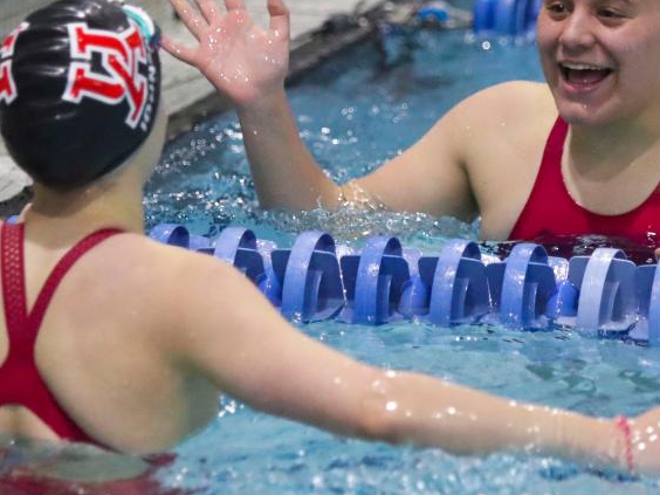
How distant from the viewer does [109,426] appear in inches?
243

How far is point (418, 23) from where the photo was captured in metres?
15.3

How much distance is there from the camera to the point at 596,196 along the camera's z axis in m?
9.08

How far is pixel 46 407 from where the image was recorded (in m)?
6.15

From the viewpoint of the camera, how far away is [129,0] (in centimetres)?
1454

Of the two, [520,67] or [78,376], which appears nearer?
[78,376]

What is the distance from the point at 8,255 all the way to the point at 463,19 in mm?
9395

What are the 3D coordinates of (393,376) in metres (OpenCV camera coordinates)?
(0.11, 0.22, 6.02)

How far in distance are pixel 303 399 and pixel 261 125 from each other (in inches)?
129

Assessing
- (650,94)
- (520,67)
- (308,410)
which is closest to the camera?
(308,410)

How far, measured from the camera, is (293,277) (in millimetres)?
9072

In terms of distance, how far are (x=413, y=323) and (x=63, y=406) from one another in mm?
2991

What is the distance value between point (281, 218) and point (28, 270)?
3.68 m

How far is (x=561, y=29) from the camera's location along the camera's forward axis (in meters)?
8.64

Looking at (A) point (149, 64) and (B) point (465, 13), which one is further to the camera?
(B) point (465, 13)

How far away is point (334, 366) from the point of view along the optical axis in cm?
589

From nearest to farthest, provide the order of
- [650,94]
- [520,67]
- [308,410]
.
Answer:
[308,410]
[650,94]
[520,67]

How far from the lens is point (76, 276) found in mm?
6060

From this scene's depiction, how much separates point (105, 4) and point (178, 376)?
2.19 feet

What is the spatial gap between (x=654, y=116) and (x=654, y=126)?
0.09ft

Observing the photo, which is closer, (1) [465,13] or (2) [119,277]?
(2) [119,277]

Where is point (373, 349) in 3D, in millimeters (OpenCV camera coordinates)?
(108, 251, 8818)

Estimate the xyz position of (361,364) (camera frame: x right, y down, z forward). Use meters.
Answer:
(0.05, 0.19, 5.96)
